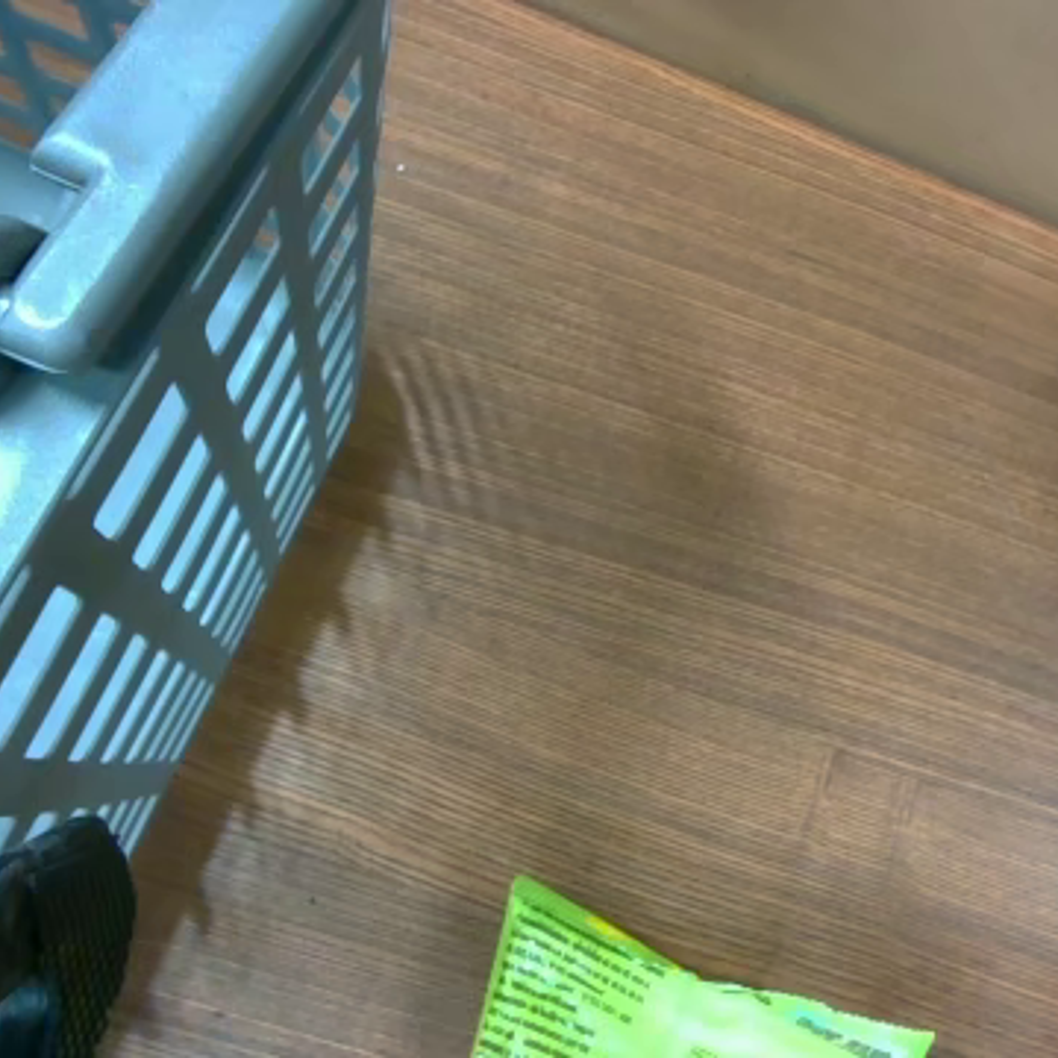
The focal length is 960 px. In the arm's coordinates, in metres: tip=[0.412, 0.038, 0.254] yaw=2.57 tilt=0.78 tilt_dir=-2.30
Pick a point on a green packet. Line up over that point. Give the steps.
Green packet: pixel (586, 997)
Going straight down, the gripper lands at: (488, 847)
Offset right in the picture ≈ 0.033 m
Offset up in the picture ≈ -0.046 m
Picture right, in the arm's axes = (cos(yaw), sin(yaw)) = (cos(2.57), sin(2.57)) = (-0.841, 0.541)
Picture up, in the arm's axes = (-sin(yaw), cos(yaw)) = (-0.541, -0.841)
Move = offset right × picture right + offset up × picture up = 0.033 × (-0.841, 0.541) + (-0.046) × (-0.541, -0.841) = (-0.003, 0.057) m
Goal = tip + move = (0.412, 0.038) + (-0.003, 0.057) = (0.409, 0.095) m
Distance to move = √((-0.003)² + 0.057²) = 0.057 m
Lined up before the move (within 0.02 m)? 0.057 ≥ 0.02, so no
